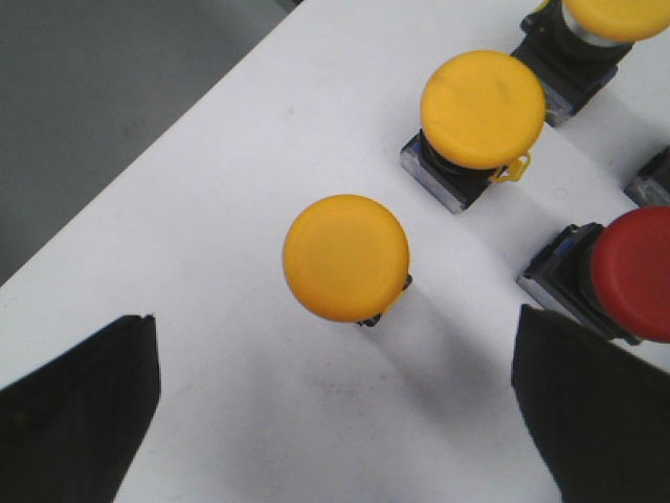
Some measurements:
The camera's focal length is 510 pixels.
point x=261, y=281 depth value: 22.6 cm
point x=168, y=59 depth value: 106.2 cm
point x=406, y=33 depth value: 24.1 cm
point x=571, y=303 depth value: 18.3 cm
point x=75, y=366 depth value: 7.6 cm
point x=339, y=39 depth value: 24.3 cm
